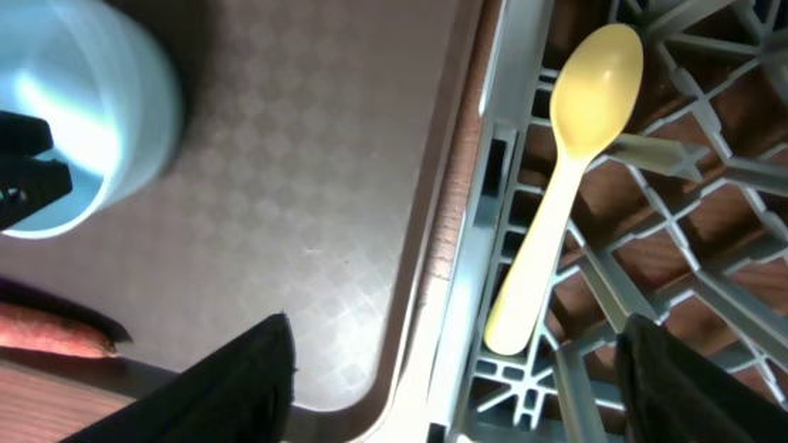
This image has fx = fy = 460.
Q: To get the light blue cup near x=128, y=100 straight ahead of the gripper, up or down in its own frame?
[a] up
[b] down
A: [a]
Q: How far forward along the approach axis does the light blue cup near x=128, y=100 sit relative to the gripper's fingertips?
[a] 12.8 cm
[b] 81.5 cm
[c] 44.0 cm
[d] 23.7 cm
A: [a]
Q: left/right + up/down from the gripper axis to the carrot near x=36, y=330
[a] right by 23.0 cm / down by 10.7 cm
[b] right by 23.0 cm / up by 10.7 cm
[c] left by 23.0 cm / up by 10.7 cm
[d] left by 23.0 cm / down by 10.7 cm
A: [d]
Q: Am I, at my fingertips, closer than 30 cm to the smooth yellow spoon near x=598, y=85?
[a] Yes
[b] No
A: [a]
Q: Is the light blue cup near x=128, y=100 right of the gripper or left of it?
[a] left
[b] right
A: [a]
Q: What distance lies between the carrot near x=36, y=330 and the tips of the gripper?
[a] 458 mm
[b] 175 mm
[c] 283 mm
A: [c]
